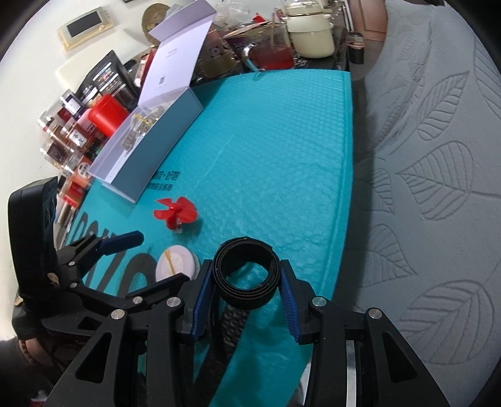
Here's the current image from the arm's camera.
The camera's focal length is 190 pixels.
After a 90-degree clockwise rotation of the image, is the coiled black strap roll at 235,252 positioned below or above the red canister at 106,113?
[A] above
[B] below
[B]
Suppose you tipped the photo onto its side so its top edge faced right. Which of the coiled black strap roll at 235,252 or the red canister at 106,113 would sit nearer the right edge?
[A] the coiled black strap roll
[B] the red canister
[B]
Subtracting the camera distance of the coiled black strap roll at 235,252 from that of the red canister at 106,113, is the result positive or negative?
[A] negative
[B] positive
[B]
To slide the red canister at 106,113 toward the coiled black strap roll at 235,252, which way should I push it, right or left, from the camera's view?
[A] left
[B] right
[B]
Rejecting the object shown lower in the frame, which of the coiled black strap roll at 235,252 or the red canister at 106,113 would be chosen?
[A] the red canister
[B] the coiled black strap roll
[A]
